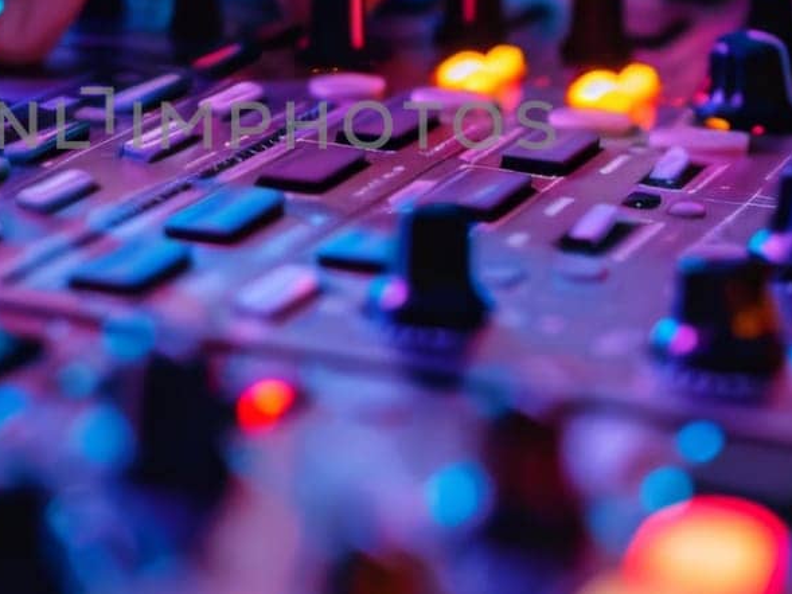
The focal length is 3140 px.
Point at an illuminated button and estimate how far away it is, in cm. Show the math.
Position in the image: (713, 559)
Edges: (631, 542), (784, 571)
Size in pixels = √((784 − 631)² + (571 − 542)²) = 156 px
Real size ≈ 1.5 cm
Distance from the camera = focal length × real size ÷ size in pixels = 3140 × 1.5 ÷ 156 = 30.2 cm
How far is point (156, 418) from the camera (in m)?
0.308
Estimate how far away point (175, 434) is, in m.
0.308
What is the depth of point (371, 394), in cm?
32.9
